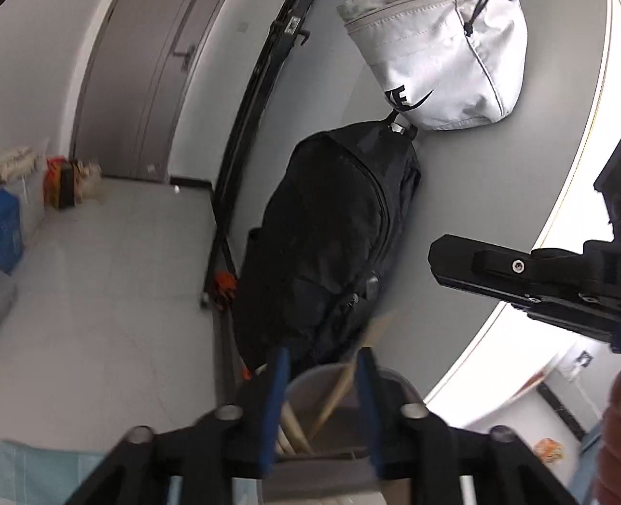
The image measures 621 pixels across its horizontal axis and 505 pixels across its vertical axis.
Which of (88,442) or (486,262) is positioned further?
(88,442)

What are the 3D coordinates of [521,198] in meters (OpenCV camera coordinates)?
(0.241, -0.069, 0.275)

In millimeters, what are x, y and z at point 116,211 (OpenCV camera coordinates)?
(-1114, -265, 1438)

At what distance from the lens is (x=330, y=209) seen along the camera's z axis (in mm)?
371

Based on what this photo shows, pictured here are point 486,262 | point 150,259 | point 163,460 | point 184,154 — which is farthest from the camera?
point 184,154

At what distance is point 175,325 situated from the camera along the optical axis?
90.8cm

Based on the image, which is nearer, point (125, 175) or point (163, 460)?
point (163, 460)

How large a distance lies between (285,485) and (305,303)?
272 mm

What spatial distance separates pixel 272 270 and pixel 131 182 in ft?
6.542

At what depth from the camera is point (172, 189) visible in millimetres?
2015

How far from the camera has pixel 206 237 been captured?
153.4 cm

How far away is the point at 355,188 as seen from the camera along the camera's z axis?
0.352 m

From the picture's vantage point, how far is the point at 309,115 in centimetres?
82.6

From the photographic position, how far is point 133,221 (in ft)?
4.652

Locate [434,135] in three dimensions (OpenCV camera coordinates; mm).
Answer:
(184, -181, 397)

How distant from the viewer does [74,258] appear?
97.0 cm

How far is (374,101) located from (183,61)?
1872mm

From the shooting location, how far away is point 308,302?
39.4 cm

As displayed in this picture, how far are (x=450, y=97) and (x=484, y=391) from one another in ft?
1.917

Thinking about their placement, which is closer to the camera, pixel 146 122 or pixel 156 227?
pixel 156 227

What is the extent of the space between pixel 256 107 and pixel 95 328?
82.7cm

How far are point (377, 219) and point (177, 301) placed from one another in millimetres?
905

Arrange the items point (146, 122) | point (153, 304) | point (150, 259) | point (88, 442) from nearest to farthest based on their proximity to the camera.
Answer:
point (88, 442) → point (153, 304) → point (150, 259) → point (146, 122)
